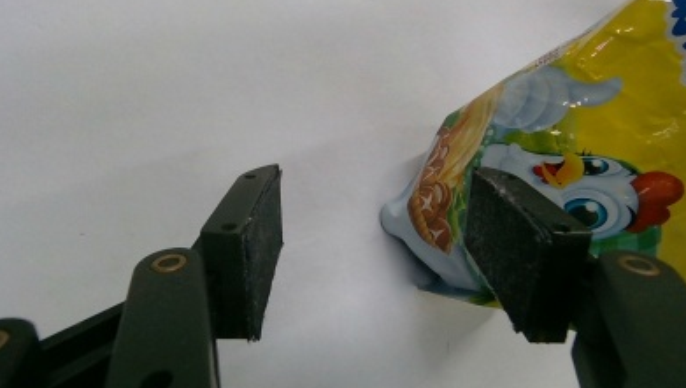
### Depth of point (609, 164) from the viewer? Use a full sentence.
The distance between the lens and point (609, 164) is 104 mm.

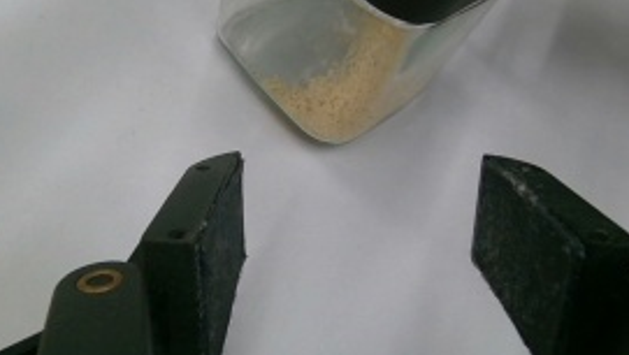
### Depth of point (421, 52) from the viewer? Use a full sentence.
The distance between the lens and point (421, 52) is 160 mm.

